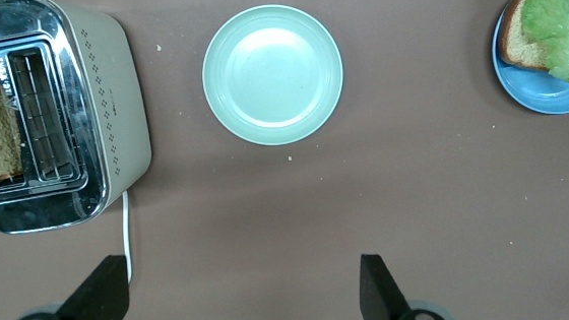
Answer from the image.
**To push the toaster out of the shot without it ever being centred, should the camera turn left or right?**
right

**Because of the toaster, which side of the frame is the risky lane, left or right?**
left

